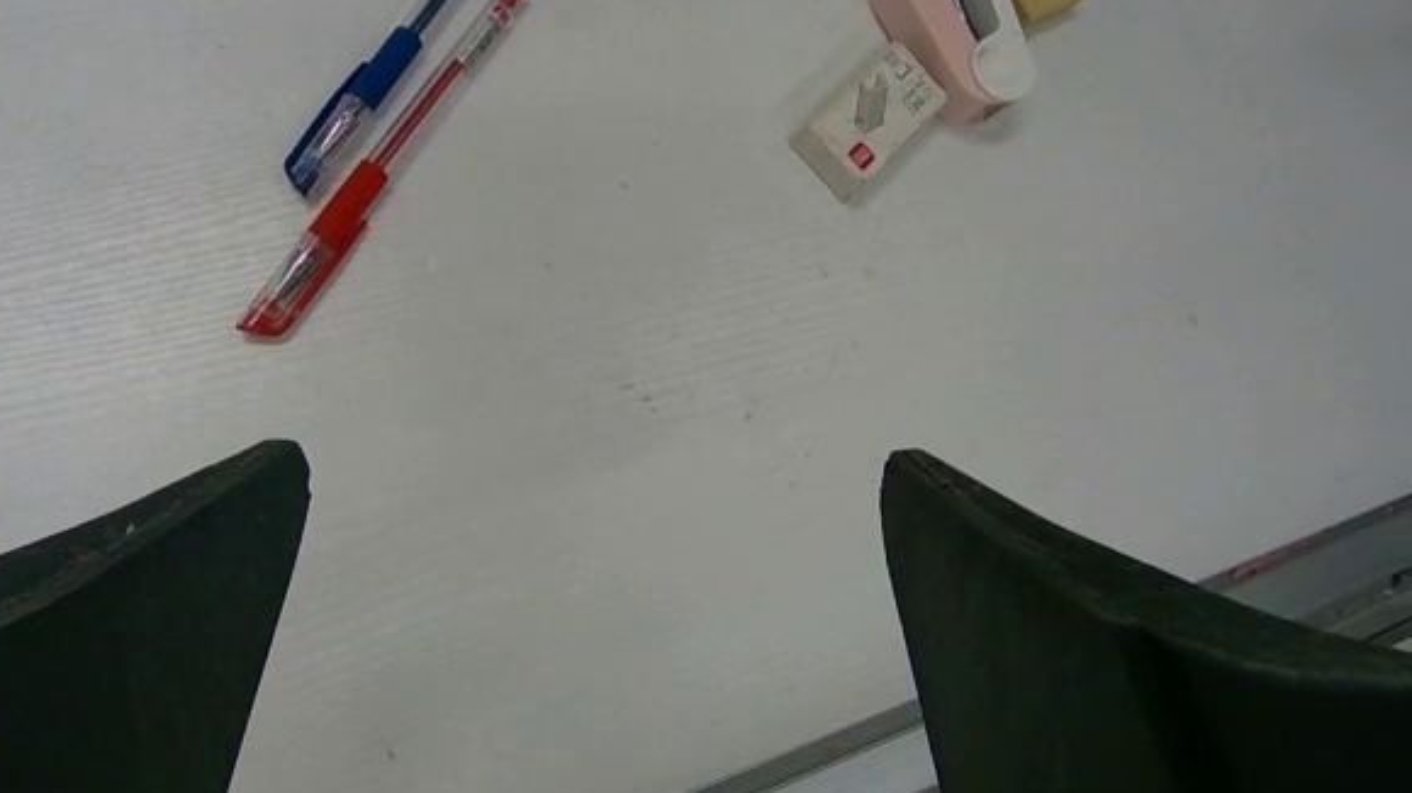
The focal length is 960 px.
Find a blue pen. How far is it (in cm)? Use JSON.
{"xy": [371, 83], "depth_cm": 30.2}
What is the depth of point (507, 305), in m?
0.31
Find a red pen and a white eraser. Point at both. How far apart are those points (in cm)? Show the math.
Red pen: pixel (337, 225), depth ≈ 29.2 cm
White eraser: pixel (880, 110), depth ≈ 33.6 cm
Difference across the image ≈ 18.5 cm
Depth difference = 33.6 − 29.2 = 4.4 cm
Distance = √(difference across the image² + depth difference²) = √(18.5² + 4.4²) = 19.0 cm
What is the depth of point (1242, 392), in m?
0.37
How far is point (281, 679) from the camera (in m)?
0.27
